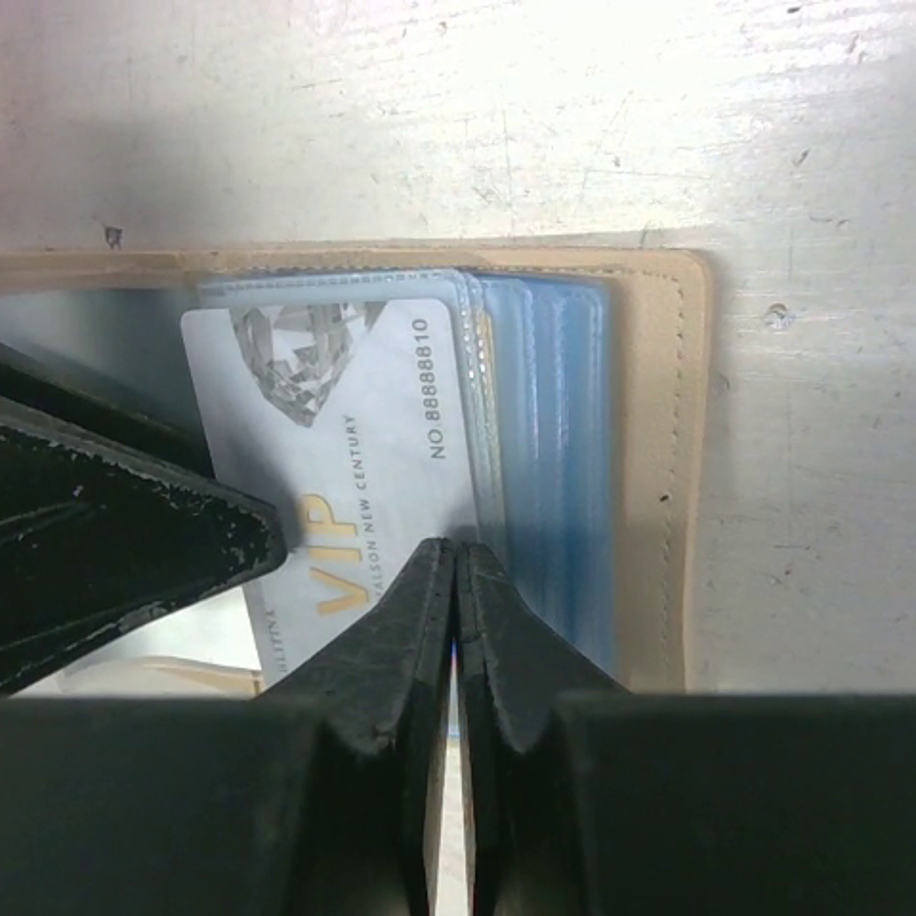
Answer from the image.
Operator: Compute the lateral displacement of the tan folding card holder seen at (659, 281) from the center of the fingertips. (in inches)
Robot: About 1.3 in right, I think.
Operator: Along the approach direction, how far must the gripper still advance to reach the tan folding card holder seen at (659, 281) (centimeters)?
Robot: About 2.0 cm.
